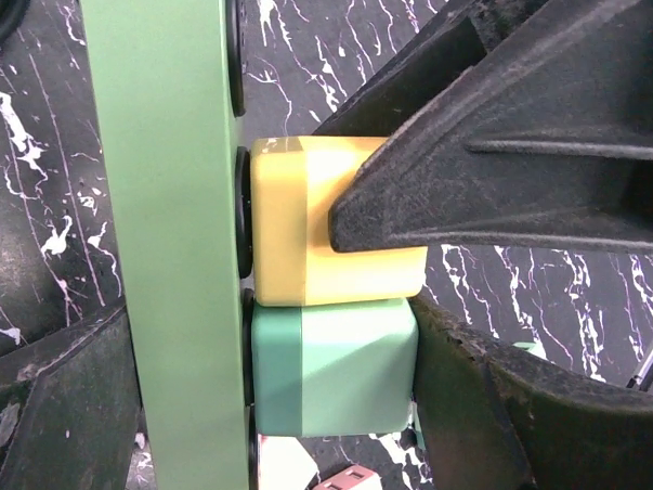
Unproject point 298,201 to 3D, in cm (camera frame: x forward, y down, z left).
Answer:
(10.6, -1.0, 0.7)

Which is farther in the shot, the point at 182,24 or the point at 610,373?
the point at 610,373

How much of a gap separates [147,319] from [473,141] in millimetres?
85

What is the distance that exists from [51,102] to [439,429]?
0.762 feet

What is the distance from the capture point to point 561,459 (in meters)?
0.067

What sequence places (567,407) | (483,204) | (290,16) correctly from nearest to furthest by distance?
(567,407) → (483,204) → (290,16)

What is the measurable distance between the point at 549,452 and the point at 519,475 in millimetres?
11

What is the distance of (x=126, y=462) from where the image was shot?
118 mm

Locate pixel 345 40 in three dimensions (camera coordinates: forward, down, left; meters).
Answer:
(0.349, -0.152, -0.014)

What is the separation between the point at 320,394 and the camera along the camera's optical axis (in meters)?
0.125

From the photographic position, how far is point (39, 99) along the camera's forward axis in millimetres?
223

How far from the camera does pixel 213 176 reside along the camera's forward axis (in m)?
0.097

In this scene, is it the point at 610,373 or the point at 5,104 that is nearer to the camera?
the point at 5,104

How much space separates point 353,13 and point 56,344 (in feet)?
1.105

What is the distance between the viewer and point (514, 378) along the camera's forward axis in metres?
0.082

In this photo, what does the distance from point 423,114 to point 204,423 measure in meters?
0.095

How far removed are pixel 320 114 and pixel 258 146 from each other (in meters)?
0.223

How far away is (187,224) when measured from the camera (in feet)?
0.333

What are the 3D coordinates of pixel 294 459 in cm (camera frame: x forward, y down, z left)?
(26.1, 12.0, 1.9)

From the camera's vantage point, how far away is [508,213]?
0.112 meters

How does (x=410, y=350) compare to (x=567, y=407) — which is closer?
(x=567, y=407)

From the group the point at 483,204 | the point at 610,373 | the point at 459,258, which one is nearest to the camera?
the point at 483,204

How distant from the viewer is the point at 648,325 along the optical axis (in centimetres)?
59.0
